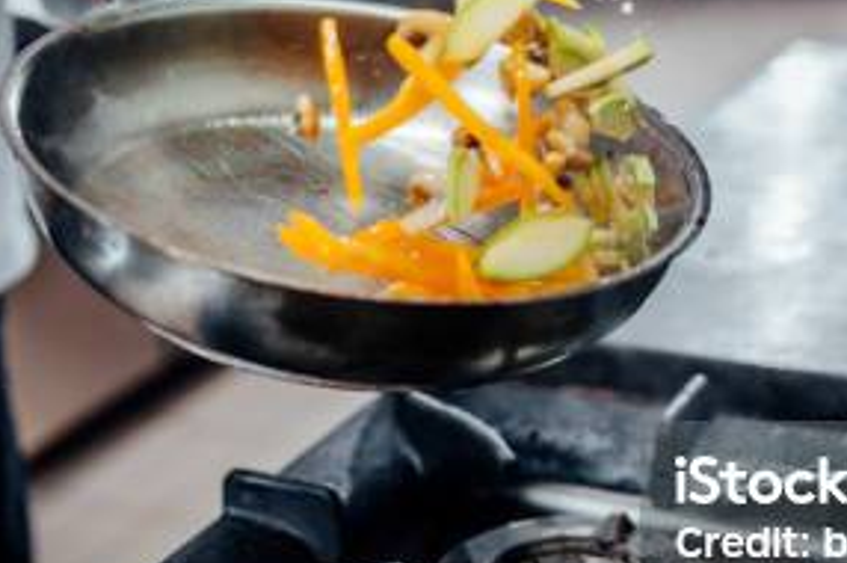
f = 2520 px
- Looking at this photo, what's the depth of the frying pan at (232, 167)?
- I'd estimate 1.111 m.
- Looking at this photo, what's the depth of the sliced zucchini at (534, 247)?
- I'd estimate 0.965 m.
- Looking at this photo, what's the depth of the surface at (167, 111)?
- I'd estimate 1.114 m.
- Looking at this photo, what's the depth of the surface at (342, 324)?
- I'd estimate 0.928 m.
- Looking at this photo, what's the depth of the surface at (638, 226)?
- I'd estimate 1.013 m.
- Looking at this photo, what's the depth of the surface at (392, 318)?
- I'd estimate 0.927 m.
